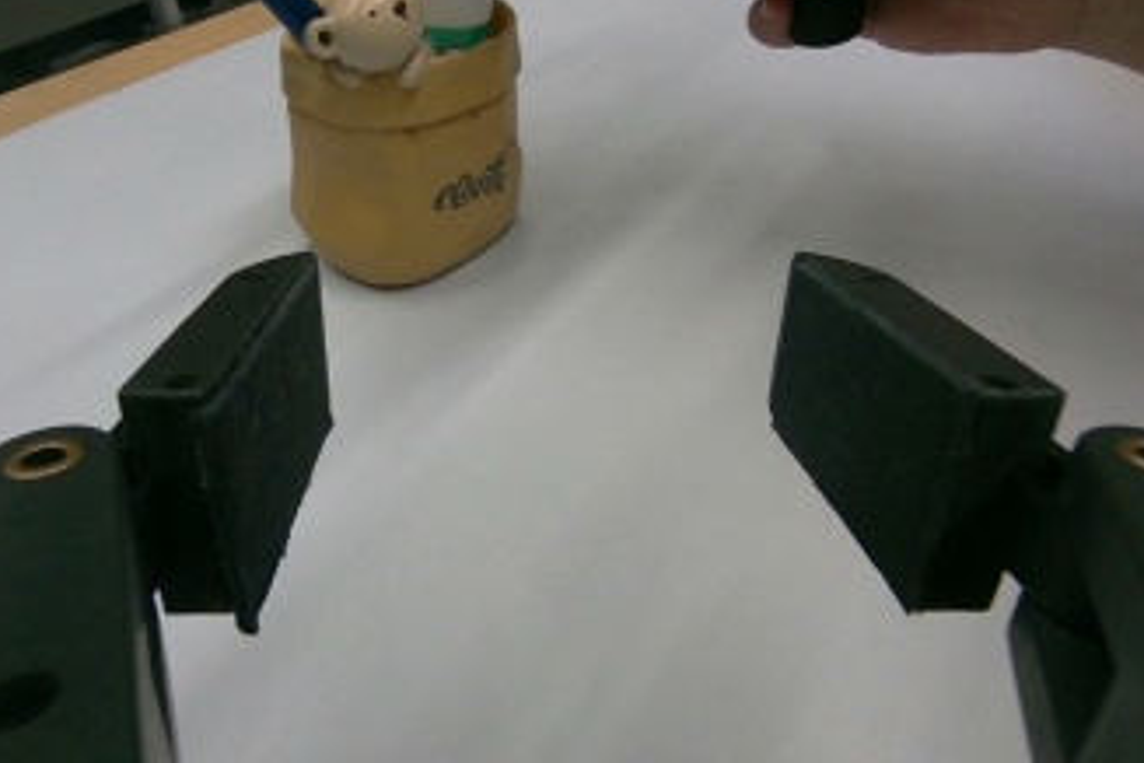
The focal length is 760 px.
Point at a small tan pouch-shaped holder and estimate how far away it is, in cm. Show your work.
Location: (404, 194)
Endpoints: (295, 154), (515, 138)
Span in pixels = √((515 − 295)² + (154 − 138)²) = 221 px
Actual span ≈ 7.4 cm
Depth = focal length × actual span / span in pixels = 760 × 7.4 / 221 = 25.4 cm
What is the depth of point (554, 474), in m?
0.21
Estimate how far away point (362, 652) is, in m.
0.17
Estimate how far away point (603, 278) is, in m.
0.27
